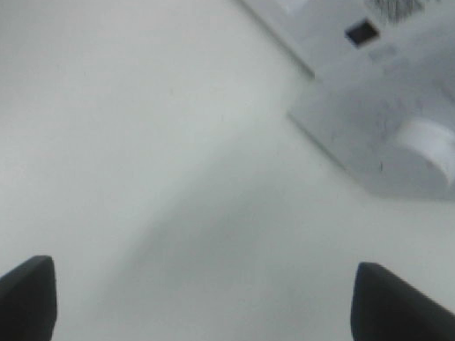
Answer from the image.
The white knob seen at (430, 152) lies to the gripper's right.
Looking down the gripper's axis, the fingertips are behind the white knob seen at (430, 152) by 0.085 m.
